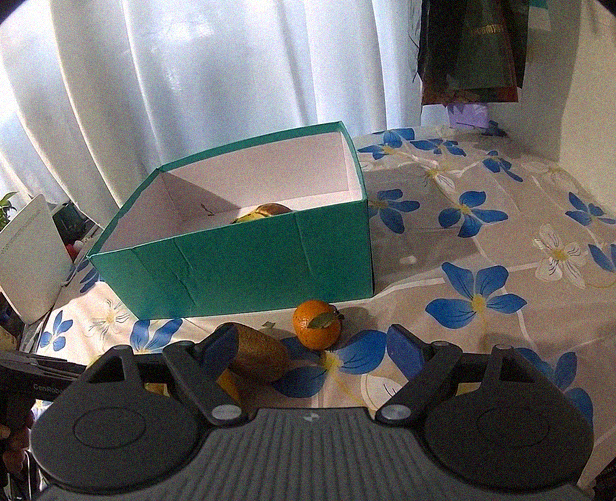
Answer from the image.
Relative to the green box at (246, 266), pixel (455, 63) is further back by 0.064 meters.
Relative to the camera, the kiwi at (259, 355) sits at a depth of 0.210 meters.
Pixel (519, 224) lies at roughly 0.301 meters from the camera.
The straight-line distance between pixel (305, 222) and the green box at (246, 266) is 0.067 meters.
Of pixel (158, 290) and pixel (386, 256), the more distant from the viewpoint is pixel (386, 256).
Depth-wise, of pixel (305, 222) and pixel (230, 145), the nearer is pixel (305, 222).
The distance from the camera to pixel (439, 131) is 0.517 meters.
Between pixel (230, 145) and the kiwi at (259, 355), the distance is 0.294 meters.
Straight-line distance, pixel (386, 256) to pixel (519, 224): 0.194 meters.
